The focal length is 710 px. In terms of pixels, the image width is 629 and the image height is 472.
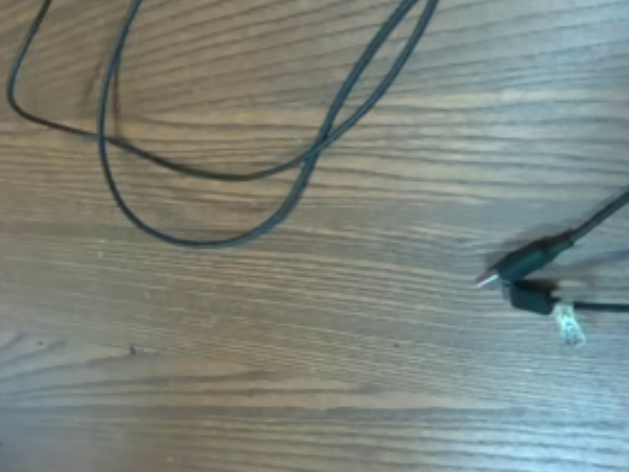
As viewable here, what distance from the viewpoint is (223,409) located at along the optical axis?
0.478 meters

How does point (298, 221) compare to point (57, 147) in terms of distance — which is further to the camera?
point (57, 147)

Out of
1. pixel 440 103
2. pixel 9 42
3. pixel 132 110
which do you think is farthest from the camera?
pixel 9 42

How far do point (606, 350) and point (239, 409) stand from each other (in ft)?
0.767

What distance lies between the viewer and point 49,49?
460 mm

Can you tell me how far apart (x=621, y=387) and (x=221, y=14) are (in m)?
0.282

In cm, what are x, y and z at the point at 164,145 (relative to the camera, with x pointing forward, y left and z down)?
(43.6, 9.3, -5.7)

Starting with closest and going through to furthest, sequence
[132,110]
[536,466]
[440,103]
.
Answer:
[440,103]
[536,466]
[132,110]

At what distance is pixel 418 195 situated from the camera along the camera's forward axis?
365 mm

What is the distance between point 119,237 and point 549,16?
30.7cm

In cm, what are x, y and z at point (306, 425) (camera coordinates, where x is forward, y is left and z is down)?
(44.6, 0.5, 11.5)

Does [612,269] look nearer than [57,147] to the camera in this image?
Yes

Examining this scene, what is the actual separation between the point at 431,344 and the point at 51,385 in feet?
1.061

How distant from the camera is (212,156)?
0.421m

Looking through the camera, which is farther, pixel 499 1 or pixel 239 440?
pixel 239 440

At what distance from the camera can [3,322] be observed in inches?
22.38

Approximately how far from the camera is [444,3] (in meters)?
0.328

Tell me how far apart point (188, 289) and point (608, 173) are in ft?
0.866

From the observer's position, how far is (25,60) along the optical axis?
47.4 centimetres

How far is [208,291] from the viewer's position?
0.453m

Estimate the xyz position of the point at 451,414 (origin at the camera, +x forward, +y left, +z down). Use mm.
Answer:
(394, -74, 96)

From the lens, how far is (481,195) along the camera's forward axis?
0.348 meters

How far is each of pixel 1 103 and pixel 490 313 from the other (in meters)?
0.366
